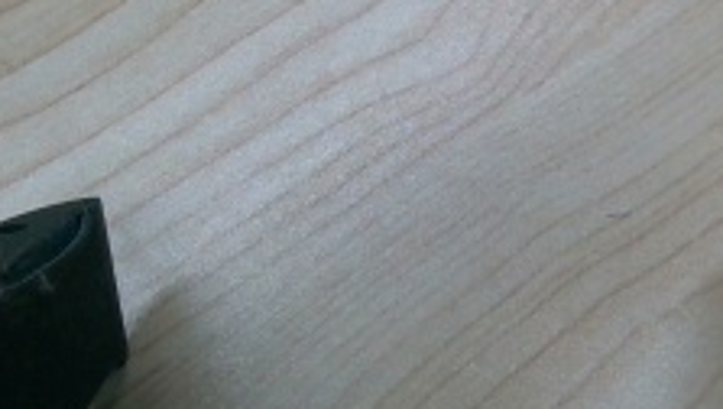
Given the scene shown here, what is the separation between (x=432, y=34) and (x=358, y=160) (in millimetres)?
26

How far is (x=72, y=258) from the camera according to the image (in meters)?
0.08

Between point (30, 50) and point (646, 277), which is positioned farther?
point (30, 50)

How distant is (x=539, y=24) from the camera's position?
11.7 centimetres

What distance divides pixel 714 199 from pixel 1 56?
0.12 m

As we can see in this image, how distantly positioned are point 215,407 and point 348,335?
0.065 ft

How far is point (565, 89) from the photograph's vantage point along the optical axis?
0.11 metres

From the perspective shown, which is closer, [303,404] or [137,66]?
[303,404]

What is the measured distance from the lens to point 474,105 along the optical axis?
111 millimetres

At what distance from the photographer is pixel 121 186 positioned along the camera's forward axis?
10.9cm

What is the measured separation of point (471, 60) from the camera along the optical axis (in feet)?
0.38

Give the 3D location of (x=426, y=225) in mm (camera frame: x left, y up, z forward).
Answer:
(-10, -3, 103)

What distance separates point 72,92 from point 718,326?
10.4cm

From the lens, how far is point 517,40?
0.12 meters

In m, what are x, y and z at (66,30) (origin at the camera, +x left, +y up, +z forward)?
(0.049, 0.029, 0.122)

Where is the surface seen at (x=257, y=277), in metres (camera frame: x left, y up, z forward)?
(0.015, -0.010, 0.101)

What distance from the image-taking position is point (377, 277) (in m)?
0.10

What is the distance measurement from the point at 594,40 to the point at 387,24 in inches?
1.35

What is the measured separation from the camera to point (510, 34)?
11.7 centimetres
